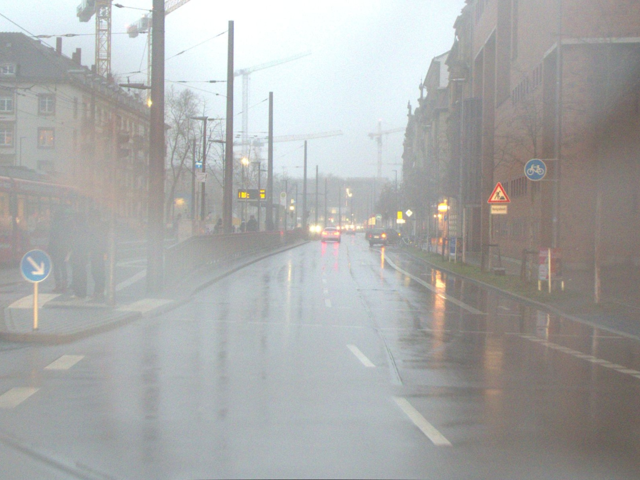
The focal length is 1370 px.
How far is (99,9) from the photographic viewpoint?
1757 centimetres

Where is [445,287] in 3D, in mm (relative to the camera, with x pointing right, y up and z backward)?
(4492, -1679, -49409)

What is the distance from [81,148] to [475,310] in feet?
109

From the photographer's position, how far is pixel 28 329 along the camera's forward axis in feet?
57.5

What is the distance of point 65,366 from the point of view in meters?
17.6

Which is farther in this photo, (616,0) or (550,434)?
(616,0)

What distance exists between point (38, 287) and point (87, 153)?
182 centimetres

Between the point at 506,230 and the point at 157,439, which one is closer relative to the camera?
the point at 157,439

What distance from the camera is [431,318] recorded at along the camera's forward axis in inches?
1949

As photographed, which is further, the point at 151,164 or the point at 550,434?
the point at 550,434

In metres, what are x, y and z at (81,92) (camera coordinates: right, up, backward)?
(-3.06, 1.88, -17.57)

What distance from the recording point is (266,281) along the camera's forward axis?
1784 cm

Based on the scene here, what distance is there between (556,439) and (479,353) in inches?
454

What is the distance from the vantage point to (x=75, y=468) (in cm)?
1739

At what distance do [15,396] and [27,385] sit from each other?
0.21 m

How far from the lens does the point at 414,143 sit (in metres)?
49.4

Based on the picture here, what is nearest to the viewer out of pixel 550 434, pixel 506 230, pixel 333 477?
pixel 333 477

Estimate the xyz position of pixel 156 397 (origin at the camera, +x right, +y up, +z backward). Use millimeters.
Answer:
(-2111, -2027, -17685)

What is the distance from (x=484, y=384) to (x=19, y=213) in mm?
33468

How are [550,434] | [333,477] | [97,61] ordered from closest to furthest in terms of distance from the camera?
[333,477]
[97,61]
[550,434]

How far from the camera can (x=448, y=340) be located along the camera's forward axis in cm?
4928

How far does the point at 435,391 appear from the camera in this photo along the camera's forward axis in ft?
161

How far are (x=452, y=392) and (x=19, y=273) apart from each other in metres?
33.0
